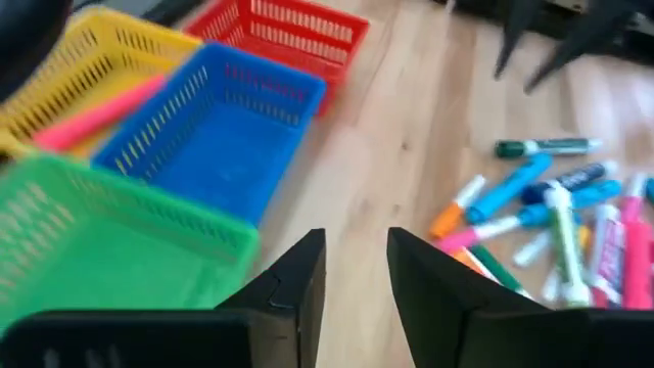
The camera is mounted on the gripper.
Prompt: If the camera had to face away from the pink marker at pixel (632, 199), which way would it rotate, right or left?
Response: Left.

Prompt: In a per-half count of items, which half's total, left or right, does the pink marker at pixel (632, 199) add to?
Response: Right.

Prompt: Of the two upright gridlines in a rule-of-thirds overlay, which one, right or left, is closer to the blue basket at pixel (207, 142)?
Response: Left.

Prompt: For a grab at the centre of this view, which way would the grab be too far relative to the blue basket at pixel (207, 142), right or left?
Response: Right.

